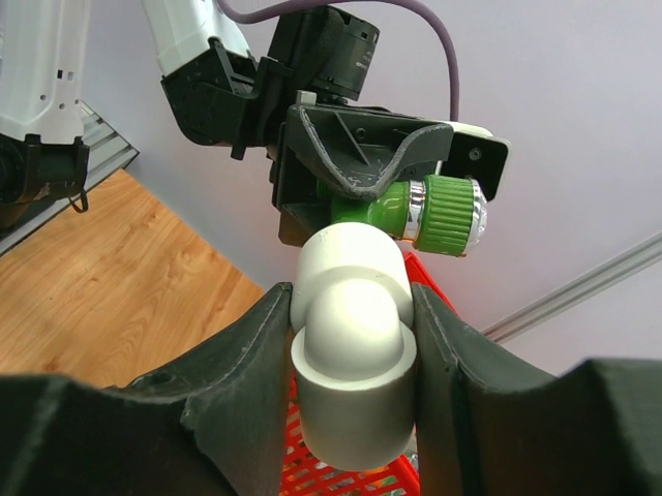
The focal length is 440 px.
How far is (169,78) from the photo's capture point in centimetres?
34.1

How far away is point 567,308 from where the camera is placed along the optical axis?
33.03 inches

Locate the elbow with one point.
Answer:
(353, 342)

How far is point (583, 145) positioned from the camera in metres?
0.70

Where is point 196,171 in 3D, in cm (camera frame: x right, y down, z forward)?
(-23.9, -13.7, 79.9)

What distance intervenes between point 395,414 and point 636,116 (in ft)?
2.52

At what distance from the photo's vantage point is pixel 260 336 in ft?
0.33

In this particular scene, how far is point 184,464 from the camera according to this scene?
0.197 ft

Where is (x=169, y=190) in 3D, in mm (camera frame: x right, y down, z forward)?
(-295, -105, 824)

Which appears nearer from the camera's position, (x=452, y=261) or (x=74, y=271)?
(x=74, y=271)

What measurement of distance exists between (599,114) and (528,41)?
0.546 feet

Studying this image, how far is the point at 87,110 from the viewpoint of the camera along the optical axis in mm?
747

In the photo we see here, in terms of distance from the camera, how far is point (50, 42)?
39.9cm

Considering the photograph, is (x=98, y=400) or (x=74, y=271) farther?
(x=74, y=271)

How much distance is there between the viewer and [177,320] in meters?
0.64

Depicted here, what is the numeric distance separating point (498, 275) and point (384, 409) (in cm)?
80.3

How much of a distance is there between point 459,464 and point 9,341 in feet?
1.72

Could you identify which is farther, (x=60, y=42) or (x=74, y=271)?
(x=74, y=271)
